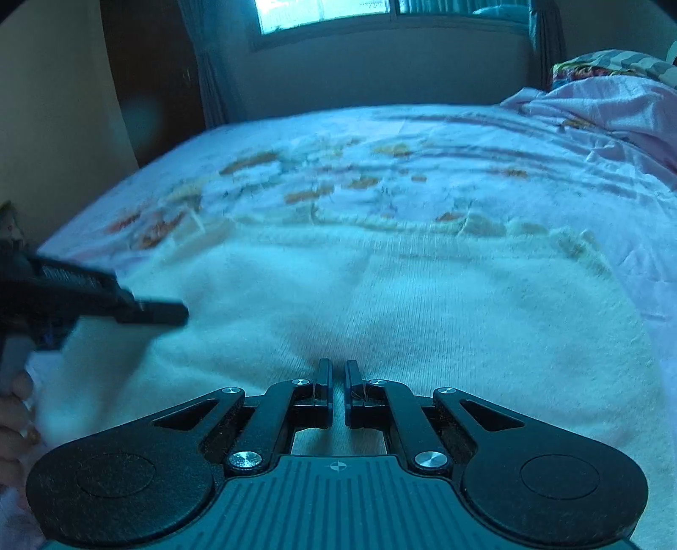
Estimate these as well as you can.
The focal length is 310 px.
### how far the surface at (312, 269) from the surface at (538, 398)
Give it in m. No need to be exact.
0.17 metres

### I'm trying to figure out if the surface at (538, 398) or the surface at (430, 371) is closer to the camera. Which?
The surface at (538, 398)

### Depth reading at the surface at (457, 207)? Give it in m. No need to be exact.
0.29 metres

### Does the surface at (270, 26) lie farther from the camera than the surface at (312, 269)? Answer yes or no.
Yes

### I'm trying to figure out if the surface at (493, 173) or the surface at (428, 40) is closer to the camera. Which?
The surface at (493, 173)

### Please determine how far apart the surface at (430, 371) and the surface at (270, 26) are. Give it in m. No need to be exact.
2.12 metres

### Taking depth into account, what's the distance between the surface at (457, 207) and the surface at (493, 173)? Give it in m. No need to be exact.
0.12 metres

